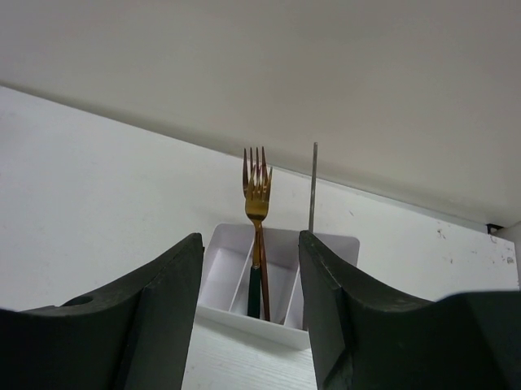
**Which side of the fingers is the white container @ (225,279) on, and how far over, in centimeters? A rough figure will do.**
left by 4 cm

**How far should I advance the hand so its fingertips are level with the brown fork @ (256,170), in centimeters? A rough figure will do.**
15 cm

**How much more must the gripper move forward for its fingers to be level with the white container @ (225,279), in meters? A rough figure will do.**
0.10 m

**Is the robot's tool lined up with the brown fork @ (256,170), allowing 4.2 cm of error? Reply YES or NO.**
NO

